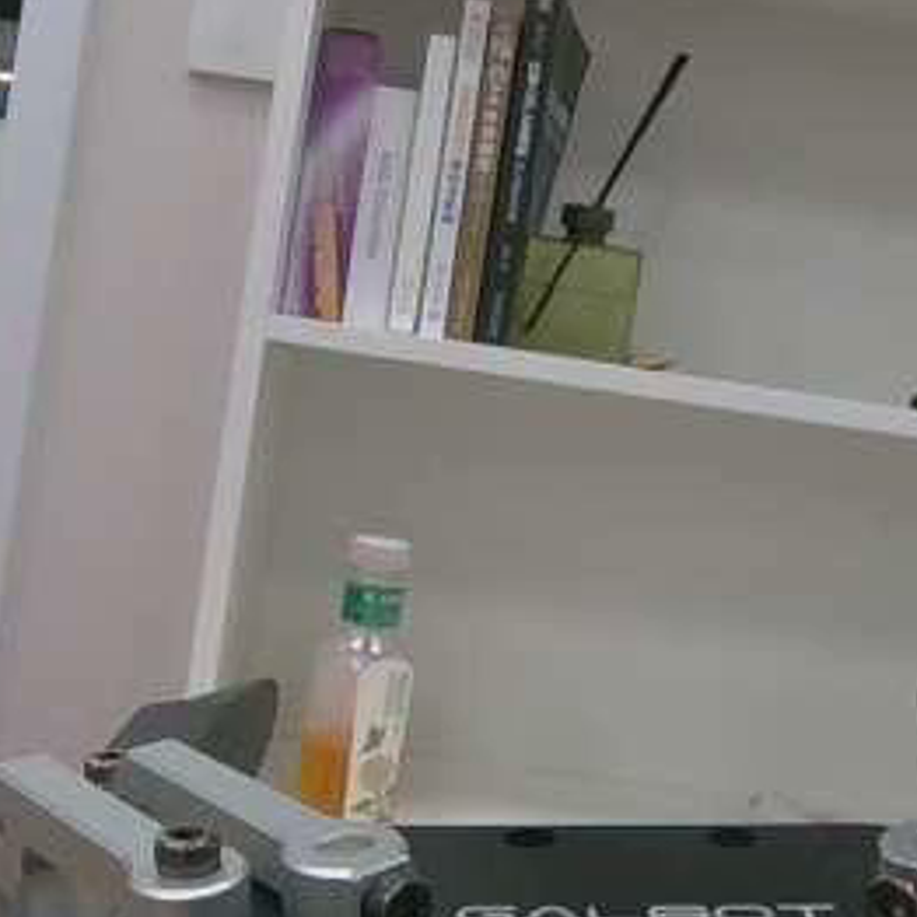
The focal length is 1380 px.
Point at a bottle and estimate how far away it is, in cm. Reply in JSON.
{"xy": [358, 694], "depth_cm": 91.0}
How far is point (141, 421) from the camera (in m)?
1.140
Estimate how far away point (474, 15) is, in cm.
95.3
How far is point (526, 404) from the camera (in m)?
1.150
